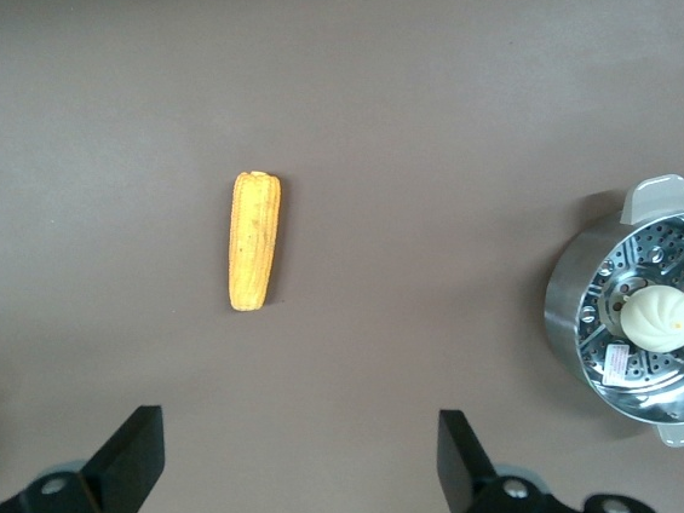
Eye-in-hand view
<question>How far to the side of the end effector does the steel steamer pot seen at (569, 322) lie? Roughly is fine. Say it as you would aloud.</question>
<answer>Right: eleven inches.</answer>
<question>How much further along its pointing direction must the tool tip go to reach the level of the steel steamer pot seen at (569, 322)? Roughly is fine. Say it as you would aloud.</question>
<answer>Thirteen inches.</answer>
